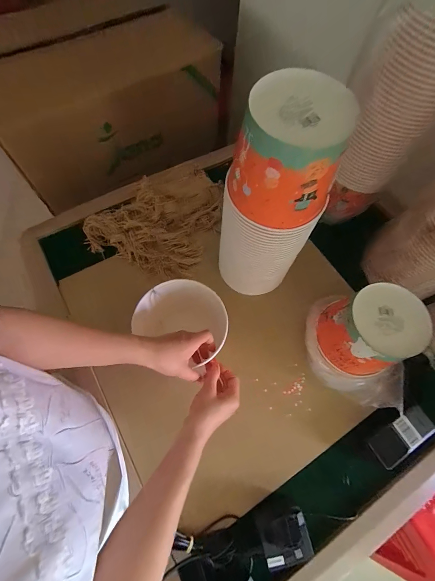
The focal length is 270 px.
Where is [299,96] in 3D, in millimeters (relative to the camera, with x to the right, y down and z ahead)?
(96, -229, 323)

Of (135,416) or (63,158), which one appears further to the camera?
(63,158)

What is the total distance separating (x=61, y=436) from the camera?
29.6 cm

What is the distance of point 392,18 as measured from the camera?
401 millimetres

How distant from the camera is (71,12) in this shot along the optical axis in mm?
665

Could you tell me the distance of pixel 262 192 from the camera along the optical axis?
1.171 ft

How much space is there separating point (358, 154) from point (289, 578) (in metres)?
0.768

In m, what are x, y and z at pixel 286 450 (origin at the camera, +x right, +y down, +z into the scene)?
(0.131, 0.303, 0.519)

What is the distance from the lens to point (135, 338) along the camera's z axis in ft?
1.312

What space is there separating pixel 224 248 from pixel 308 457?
17.13 inches

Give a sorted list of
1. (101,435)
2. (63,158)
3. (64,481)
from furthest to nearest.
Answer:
(63,158) > (101,435) > (64,481)

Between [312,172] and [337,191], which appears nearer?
[312,172]

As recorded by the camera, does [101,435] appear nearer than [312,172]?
No

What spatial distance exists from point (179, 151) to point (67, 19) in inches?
17.00

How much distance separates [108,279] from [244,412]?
1.706 feet

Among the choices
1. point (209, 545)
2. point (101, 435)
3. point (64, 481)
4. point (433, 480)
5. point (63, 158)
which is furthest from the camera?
point (63, 158)

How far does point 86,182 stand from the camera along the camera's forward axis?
1.010m

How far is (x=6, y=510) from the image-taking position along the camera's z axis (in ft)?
0.697

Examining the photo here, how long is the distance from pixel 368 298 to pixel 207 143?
85.9 cm

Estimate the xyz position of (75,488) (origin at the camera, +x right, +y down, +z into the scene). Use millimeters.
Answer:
(-143, 200, 276)

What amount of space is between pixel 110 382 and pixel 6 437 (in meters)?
0.359

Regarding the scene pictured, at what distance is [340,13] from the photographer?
109.9 cm

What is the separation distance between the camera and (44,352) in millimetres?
355
